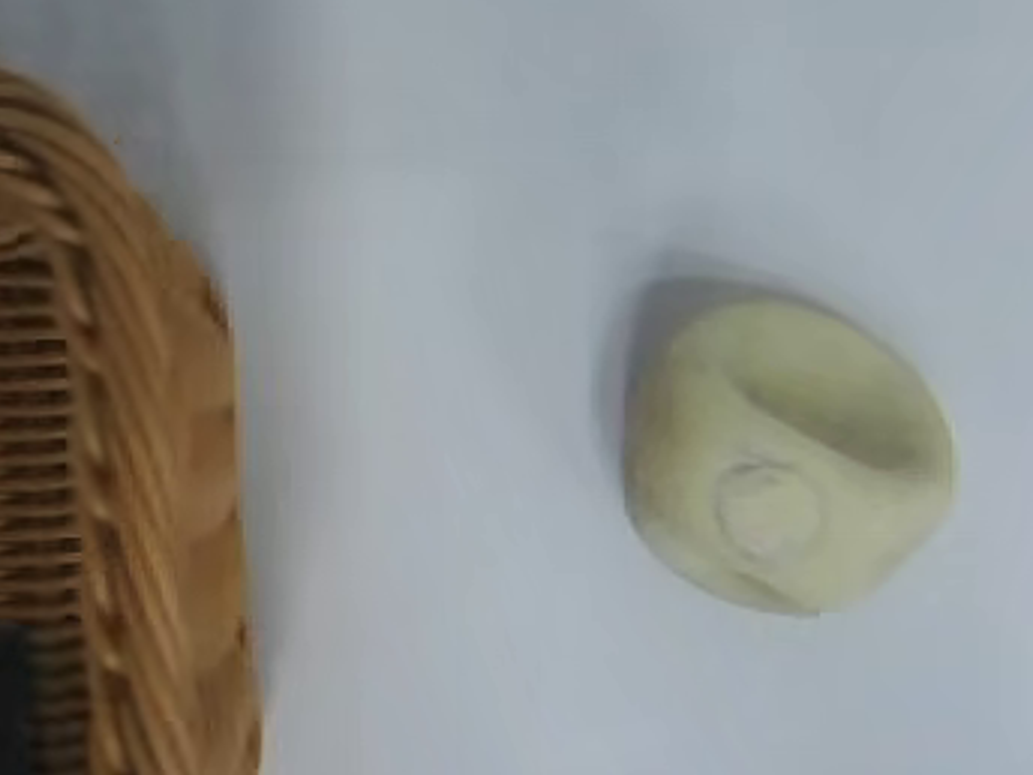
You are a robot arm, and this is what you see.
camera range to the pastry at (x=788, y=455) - 26.9 cm
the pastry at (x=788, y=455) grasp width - 6.3 cm
